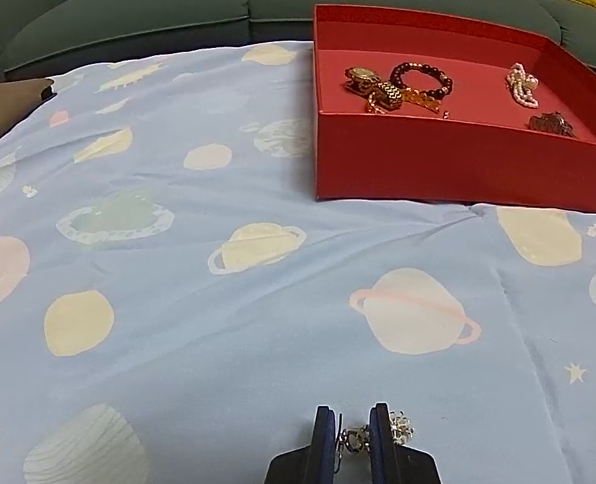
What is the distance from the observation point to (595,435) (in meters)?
0.115

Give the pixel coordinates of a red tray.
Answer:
(487,184)

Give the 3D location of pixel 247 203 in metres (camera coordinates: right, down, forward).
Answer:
(-0.026, -0.020, 0.210)

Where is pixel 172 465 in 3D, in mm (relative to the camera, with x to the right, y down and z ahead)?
(-44, 72, 119)

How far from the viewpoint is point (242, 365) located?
145 mm

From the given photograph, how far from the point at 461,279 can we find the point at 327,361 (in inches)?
2.81

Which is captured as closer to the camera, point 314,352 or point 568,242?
point 314,352

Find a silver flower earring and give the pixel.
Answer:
(398, 428)

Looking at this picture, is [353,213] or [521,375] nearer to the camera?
[521,375]

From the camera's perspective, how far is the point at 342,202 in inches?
8.20

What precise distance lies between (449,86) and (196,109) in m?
0.197

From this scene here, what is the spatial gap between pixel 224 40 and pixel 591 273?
0.879m

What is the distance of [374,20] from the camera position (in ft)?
1.140

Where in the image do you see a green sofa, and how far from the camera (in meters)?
(220, 4), 0.799 meters

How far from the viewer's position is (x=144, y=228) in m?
0.201

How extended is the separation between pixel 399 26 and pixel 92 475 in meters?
0.405

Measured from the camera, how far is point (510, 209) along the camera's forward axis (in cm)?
20.1

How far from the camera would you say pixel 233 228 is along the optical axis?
0.648 ft

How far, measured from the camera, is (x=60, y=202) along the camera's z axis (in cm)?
22.4

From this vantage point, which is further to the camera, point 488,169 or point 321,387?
point 488,169
